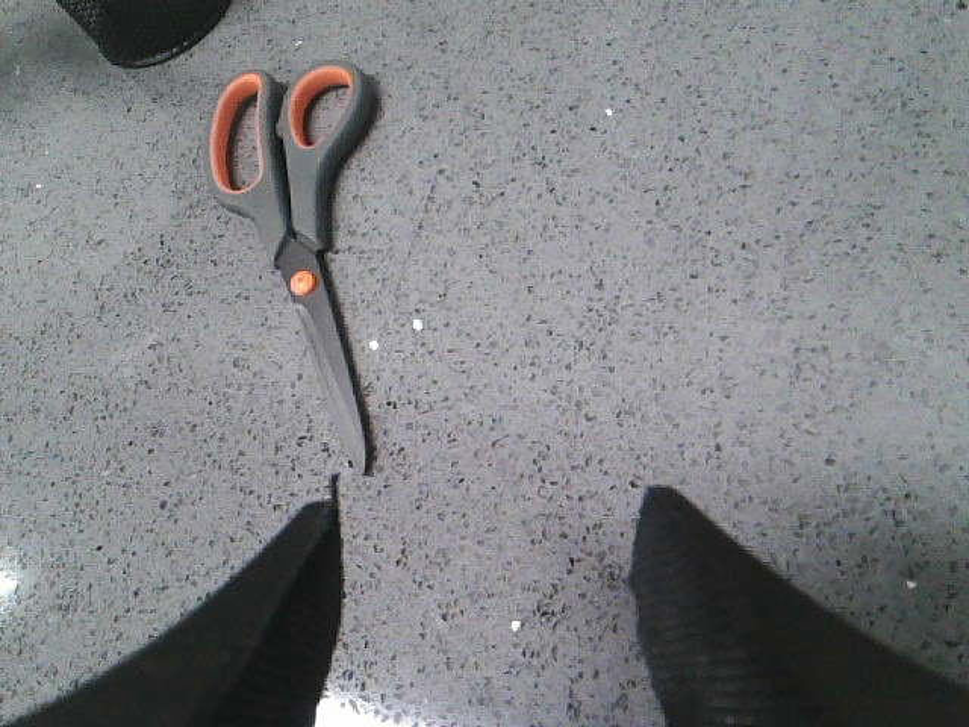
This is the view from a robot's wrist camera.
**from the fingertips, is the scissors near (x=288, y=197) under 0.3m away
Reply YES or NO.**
YES

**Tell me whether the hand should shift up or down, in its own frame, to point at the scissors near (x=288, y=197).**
up

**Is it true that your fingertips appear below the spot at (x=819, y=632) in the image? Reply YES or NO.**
NO

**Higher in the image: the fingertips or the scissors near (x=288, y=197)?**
the scissors near (x=288, y=197)

